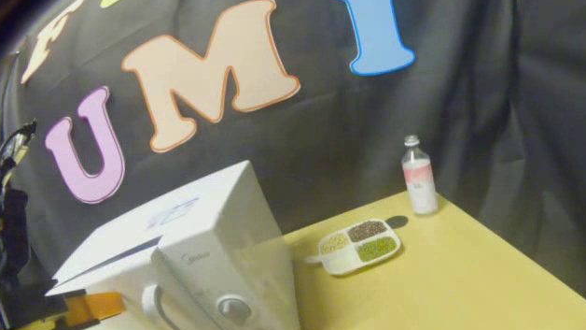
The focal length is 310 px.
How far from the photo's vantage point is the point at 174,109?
63.8 cm

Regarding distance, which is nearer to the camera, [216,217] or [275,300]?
[216,217]

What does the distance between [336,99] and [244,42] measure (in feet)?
0.877

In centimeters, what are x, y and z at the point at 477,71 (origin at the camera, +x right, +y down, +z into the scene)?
(44.9, -31.4, 65.4)

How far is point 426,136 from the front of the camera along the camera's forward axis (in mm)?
685

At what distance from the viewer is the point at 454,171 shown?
2.351 feet

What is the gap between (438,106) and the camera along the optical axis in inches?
26.02

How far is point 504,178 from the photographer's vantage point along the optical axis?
71.2 centimetres

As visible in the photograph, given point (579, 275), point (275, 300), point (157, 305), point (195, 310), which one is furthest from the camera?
point (579, 275)

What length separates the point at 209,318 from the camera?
317 mm

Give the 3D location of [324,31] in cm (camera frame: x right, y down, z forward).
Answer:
(3.8, -34.6, 61.6)

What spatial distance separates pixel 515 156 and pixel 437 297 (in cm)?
61.2

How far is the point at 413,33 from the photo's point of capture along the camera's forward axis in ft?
2.039

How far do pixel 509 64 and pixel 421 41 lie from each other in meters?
0.273

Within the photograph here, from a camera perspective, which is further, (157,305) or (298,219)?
(298,219)

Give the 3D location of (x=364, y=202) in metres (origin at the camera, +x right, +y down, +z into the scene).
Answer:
(0.181, 0.107, 0.733)

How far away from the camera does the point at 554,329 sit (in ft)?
0.639

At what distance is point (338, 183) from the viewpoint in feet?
2.359

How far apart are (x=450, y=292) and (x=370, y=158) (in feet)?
1.396

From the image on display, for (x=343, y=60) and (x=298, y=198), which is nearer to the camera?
(x=343, y=60)

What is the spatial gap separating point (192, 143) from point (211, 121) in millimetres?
70

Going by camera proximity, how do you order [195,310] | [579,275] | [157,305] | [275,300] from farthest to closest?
[579,275], [275,300], [195,310], [157,305]

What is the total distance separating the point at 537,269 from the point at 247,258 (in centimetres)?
41.6
